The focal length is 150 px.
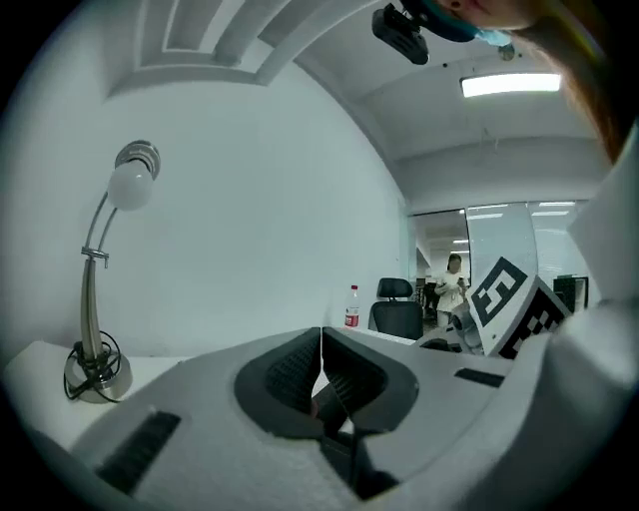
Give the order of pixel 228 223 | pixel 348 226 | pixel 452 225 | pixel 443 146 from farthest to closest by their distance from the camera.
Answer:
pixel 452 225 > pixel 443 146 > pixel 348 226 > pixel 228 223

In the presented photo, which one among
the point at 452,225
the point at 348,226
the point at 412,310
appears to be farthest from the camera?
the point at 452,225

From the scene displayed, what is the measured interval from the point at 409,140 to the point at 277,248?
9.221 feet

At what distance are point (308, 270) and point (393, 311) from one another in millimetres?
894

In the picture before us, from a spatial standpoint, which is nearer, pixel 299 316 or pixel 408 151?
pixel 299 316

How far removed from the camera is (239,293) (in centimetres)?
42.5

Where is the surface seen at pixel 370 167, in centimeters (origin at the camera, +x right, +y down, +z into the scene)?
(45.0, -78.5, 120.5)

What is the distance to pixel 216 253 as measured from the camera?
382 millimetres

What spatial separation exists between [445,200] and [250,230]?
2827mm

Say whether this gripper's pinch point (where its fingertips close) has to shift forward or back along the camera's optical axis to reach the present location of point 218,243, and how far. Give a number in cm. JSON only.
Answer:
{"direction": "forward", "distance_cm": 27.7}

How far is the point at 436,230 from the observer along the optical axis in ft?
12.76

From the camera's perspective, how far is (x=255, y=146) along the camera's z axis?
0.46m

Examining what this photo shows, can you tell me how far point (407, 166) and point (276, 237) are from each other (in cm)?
295.4

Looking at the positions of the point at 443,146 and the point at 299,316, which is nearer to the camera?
the point at 299,316

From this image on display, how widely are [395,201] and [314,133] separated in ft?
4.65

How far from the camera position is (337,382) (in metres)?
0.08

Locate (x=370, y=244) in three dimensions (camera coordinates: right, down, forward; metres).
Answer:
(0.378, -0.080, 1.100)

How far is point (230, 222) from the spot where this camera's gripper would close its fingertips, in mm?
440

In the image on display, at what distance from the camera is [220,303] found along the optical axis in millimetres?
381

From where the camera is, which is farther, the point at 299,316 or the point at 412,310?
the point at 412,310

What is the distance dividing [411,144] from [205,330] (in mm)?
3225

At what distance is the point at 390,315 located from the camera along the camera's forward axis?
1.09m

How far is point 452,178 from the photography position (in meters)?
1.88

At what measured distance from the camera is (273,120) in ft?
1.66

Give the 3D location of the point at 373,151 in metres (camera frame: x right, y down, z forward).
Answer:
(0.544, -1.060, 1.319)

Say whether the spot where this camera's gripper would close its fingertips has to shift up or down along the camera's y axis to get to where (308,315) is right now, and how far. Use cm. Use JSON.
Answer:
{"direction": "down", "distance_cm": 21.4}

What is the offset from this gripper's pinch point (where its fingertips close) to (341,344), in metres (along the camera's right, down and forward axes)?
(0.005, 0.000, -0.029)
